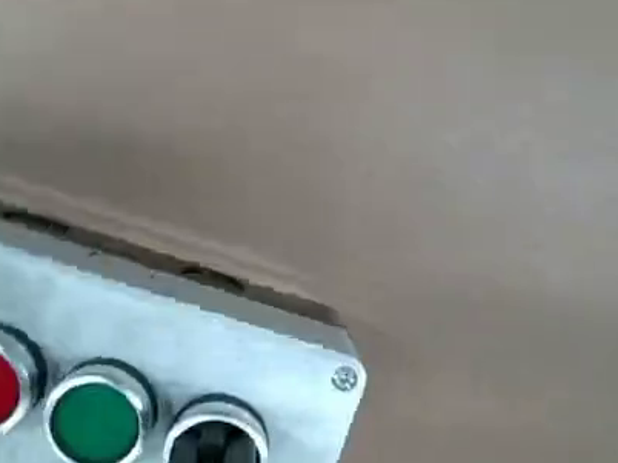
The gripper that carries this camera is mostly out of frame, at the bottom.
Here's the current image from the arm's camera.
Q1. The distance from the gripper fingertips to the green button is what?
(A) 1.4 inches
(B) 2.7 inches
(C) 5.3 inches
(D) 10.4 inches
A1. A

